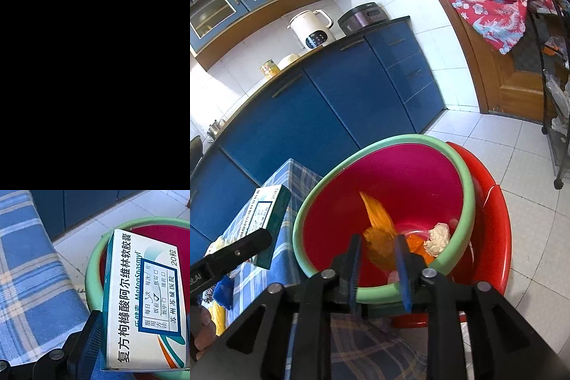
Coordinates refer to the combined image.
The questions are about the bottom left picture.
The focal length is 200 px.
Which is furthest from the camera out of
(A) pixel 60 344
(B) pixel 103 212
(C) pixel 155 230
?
(B) pixel 103 212

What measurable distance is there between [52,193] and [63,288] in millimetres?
674

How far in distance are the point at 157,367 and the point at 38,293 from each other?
0.421 ft

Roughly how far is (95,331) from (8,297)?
0.380 ft

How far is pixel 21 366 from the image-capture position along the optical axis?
3.38 inches

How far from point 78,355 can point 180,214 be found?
4.192 ft

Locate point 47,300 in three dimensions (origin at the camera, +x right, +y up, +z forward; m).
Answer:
(-0.044, -0.014, 0.183)

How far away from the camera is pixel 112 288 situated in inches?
4.32

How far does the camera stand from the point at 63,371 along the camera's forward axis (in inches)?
3.17

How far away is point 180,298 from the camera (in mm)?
117

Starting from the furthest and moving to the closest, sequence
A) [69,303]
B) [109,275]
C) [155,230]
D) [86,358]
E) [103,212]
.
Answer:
[103,212]
[155,230]
[69,303]
[109,275]
[86,358]

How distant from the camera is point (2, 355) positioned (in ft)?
0.50

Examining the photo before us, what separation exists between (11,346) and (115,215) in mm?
1048

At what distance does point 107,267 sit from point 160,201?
1.27 meters

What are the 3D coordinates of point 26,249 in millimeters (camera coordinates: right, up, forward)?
(-77, 37, 214)

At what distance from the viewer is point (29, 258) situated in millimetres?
208

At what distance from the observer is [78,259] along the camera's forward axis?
3.016 feet

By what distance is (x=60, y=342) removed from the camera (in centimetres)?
16.2

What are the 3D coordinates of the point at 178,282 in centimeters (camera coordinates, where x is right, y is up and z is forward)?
(5.3, 0.1, 12.1)

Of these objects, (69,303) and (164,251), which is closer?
(164,251)

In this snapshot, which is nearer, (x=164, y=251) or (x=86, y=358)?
(x=86, y=358)

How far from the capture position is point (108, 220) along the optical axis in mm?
1065

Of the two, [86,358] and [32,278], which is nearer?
[86,358]
